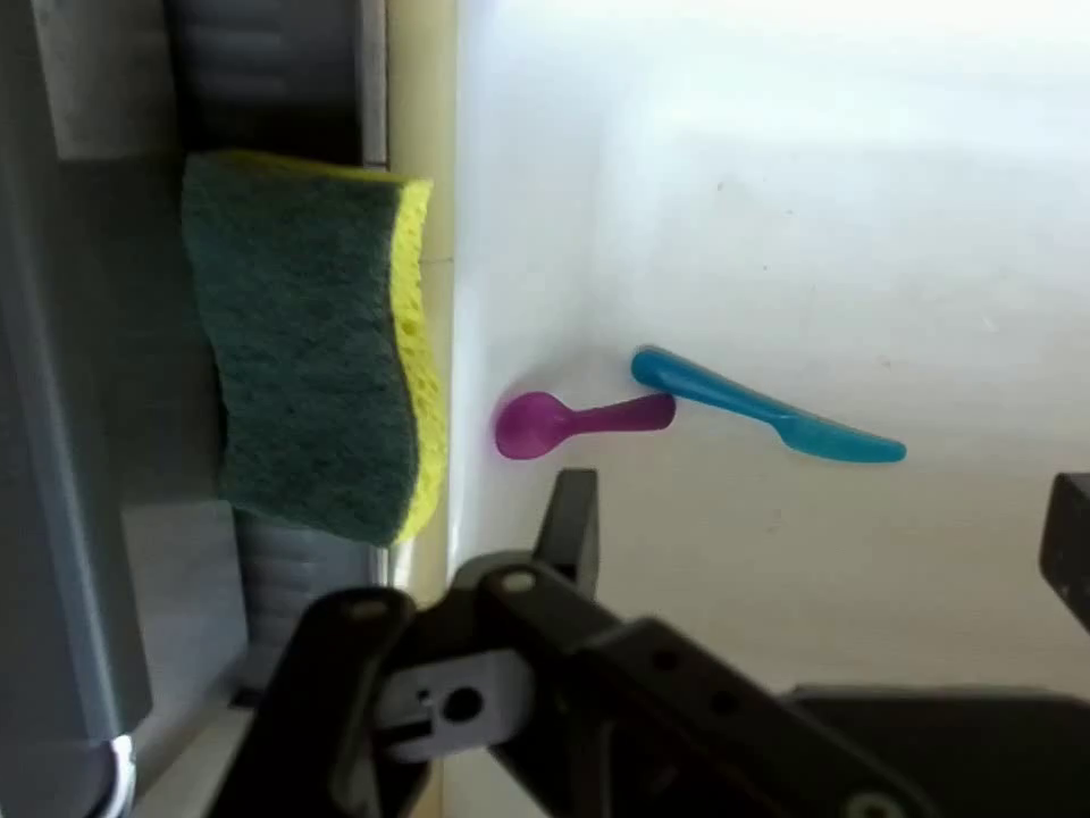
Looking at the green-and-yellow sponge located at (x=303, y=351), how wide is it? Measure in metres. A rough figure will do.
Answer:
That'd be about 0.07 m.
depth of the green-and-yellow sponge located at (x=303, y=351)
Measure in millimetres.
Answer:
About 253 mm.
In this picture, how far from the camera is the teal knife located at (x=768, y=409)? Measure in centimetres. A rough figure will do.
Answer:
Looks like 50 cm.
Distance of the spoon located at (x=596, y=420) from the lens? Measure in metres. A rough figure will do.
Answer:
Looks like 0.44 m.
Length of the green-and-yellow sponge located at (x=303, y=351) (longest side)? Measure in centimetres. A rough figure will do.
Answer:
Approximately 11 cm.
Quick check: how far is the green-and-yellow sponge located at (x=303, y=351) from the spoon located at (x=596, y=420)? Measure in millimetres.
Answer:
Approximately 206 mm.
